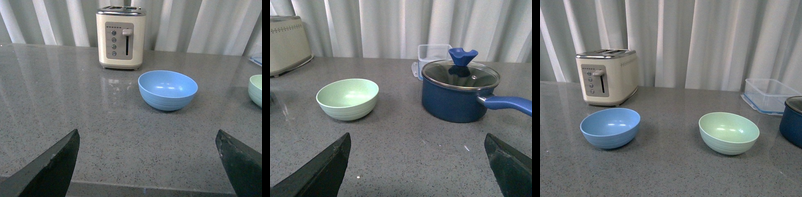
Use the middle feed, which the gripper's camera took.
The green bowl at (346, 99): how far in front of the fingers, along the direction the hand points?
About 28.7 cm, forward only.

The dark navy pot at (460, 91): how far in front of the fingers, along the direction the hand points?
About 20.5 cm, forward only.

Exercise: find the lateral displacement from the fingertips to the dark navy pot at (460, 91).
10.6 cm right or so.

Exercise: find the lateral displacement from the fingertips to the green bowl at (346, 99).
I'd say 14.8 cm left.

